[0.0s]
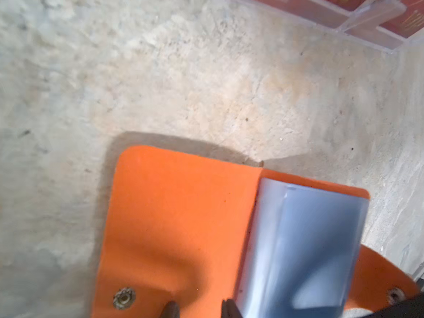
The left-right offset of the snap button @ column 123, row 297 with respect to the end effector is 26 millimetres left.
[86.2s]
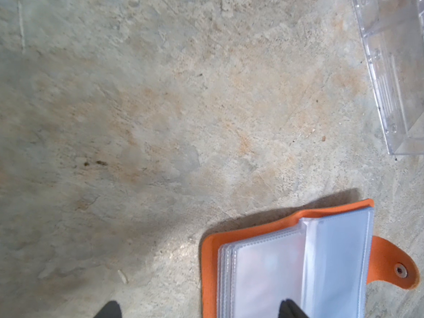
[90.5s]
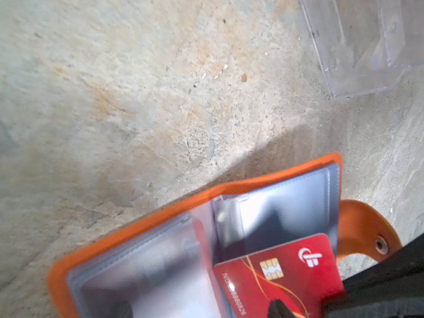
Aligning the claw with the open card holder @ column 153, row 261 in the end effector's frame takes 18 millimetres left and 11 millimetres up.
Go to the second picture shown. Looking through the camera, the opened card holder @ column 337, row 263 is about 173 millimetres away.
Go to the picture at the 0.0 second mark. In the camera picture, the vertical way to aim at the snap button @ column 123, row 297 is up.
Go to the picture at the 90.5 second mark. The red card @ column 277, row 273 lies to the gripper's right.
